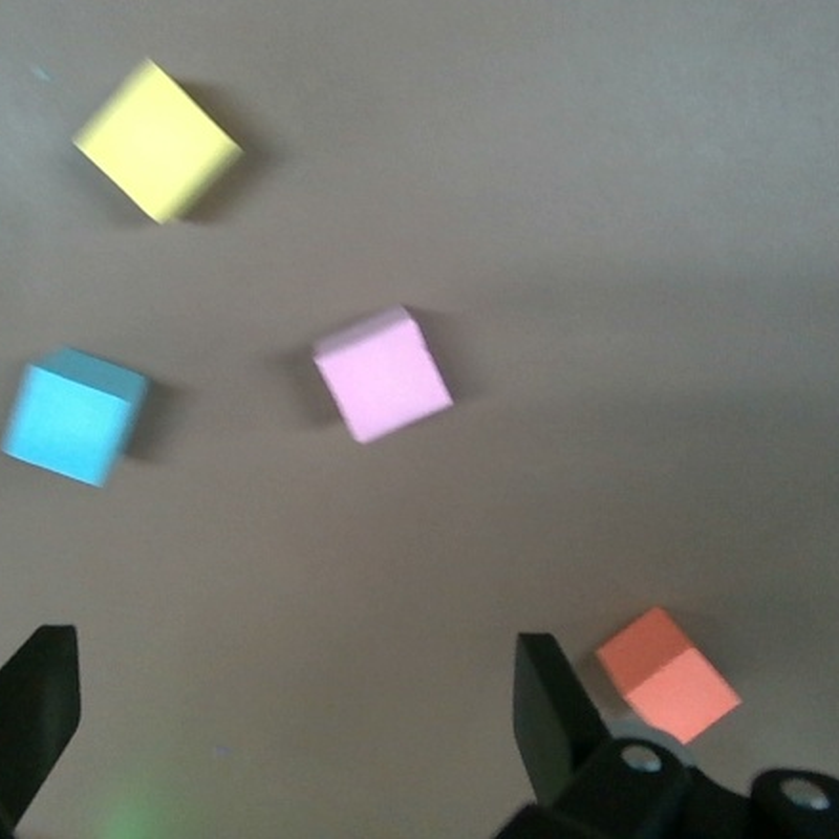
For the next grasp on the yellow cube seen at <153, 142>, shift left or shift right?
Left
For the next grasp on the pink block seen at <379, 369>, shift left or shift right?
Right
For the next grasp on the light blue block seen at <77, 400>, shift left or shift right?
Left
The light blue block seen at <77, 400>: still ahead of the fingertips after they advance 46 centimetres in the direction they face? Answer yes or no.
No
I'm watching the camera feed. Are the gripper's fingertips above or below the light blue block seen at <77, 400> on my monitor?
Below
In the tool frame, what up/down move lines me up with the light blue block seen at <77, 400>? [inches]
1.2 inches up
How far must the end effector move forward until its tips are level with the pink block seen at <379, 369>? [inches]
11.7 inches
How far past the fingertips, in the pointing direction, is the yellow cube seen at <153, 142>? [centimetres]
26.9 centimetres
